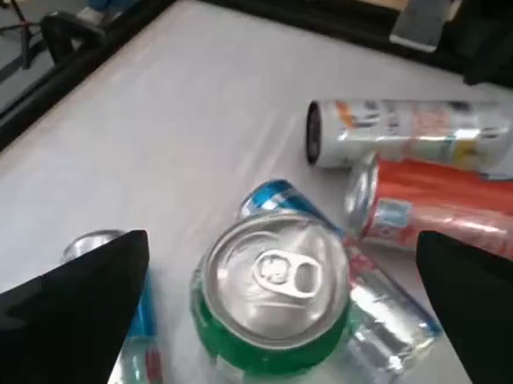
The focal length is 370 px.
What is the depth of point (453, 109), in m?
0.293
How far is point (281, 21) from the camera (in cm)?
45.9
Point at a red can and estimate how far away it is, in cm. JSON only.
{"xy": [411, 196], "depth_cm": 23.6}
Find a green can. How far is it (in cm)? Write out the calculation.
Pixel: (270, 276)
Opposite edges: (192, 302), (347, 288)
Span in the image = √((347 − 192)² + (302 − 288)²) = 156 px
Real span ≈ 5.8 cm
Distance = focal length × real span ÷ span in the image = 370 × 5.8 ÷ 156 = 13.8 cm
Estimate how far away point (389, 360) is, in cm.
19.1
